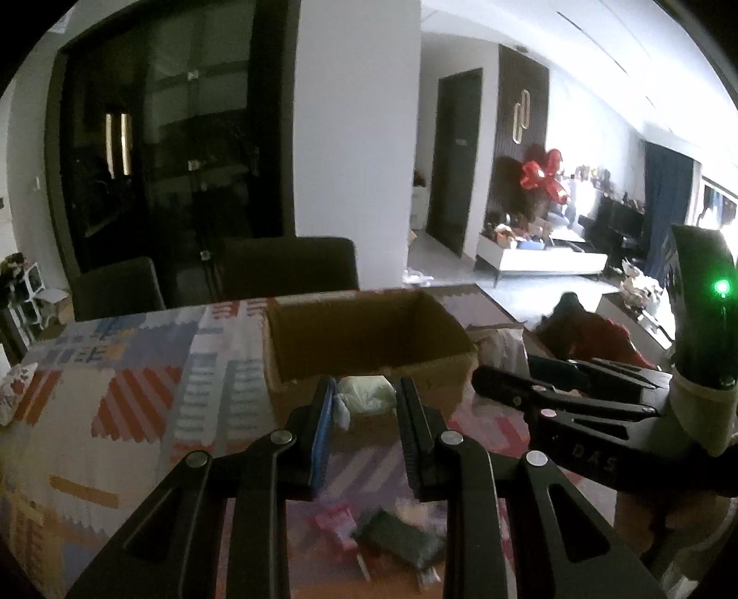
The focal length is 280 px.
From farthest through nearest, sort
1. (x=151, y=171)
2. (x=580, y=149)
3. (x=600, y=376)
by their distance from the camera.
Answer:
(x=580, y=149) > (x=151, y=171) > (x=600, y=376)

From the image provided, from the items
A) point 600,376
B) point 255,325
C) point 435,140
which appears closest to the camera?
point 600,376

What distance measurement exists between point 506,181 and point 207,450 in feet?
9.212

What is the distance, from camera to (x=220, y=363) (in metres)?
0.470

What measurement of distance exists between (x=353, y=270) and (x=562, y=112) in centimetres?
295.3

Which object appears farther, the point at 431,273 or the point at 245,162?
the point at 431,273

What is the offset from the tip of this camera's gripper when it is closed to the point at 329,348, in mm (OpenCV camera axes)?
(-54, 17, 286)

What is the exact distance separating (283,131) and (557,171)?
2.555 metres

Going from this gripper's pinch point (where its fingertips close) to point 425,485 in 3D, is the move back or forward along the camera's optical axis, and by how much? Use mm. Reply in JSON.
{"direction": "back", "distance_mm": 66}

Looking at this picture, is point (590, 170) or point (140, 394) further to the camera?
point (590, 170)

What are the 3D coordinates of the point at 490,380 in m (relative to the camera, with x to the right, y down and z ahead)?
(0.069, 0.037, 0.143)

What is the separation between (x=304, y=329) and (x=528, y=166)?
2.636m

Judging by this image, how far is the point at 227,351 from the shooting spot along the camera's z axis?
0.500 m

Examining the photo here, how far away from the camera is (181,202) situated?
1172 mm

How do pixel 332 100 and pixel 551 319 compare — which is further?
pixel 332 100

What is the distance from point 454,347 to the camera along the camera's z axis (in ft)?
1.154

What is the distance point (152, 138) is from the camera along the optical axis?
91.8 centimetres

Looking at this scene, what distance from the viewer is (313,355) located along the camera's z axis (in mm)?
416

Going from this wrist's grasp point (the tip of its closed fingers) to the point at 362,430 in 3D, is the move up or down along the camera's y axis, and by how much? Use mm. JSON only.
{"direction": "down", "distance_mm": 105}

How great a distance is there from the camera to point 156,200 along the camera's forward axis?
3.633 feet

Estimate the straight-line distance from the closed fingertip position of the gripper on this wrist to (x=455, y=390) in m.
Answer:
0.232

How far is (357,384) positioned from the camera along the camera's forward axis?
0.413 feet

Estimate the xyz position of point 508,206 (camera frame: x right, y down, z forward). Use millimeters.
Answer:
(1368, -1029, 2346)

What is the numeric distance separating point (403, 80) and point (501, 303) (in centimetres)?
176.4

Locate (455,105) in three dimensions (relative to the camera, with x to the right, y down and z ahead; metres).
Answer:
(1.014, -2.356, 2.452)

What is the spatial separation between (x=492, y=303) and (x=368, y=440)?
51.6cm

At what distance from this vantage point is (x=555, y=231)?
8.325 feet
